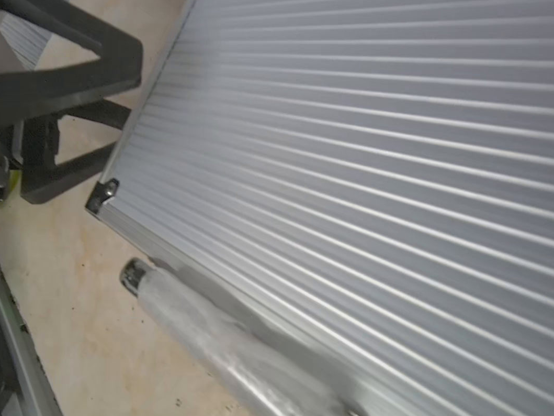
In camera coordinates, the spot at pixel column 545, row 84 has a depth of 93 mm.
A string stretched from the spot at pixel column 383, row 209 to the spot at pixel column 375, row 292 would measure 19 mm.
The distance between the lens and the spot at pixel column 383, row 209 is 96 mm.
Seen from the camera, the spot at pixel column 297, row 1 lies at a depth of 135 mm.
